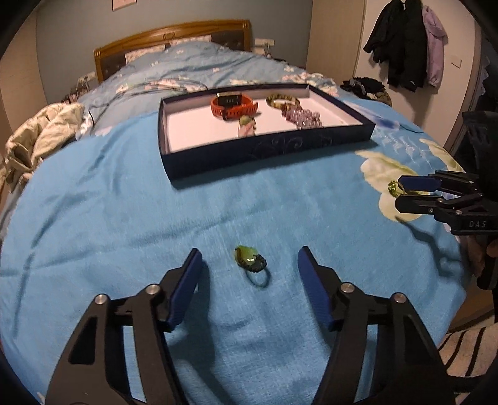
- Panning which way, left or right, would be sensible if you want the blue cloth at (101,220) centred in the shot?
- left
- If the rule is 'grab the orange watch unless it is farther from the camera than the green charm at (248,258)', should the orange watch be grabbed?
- no
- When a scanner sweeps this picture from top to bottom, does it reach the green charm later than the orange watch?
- yes
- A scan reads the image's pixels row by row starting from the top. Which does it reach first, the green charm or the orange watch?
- the orange watch
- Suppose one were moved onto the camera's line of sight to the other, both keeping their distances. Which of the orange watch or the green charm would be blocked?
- the orange watch
